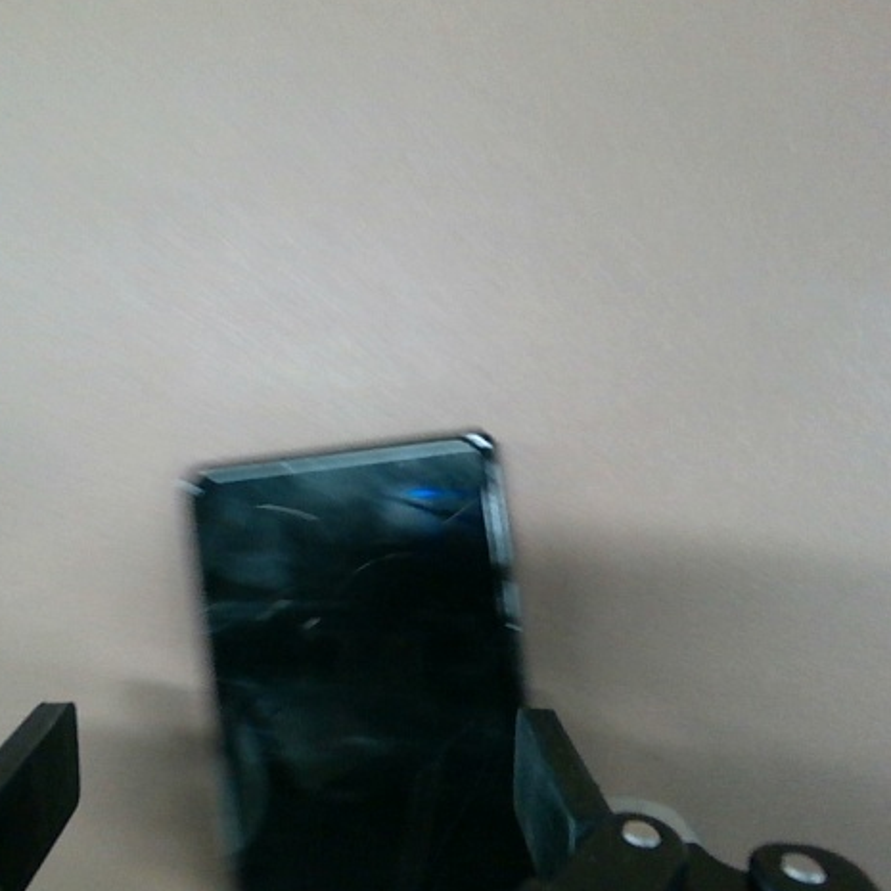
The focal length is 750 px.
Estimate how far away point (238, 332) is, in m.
0.173
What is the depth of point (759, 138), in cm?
16.1
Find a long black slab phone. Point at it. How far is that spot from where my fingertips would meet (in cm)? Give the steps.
Where the fingertips would meet: at (298, 722), depth ≈ 16.4 cm
Long black slab phone: at (359, 663), depth ≈ 16.7 cm
Ahead = object depth - fingertip depth = 16.7 - 16.4 = 0.3 cm
Right of the fingertips ≈ 1.3 cm
Down from the fingertips ≈ -1.2 cm
Distance = √(ahead² + right² + down²) = √(0.3² + 1.3² + (-1.2)²) = 1.8 cm
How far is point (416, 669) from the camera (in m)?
0.166
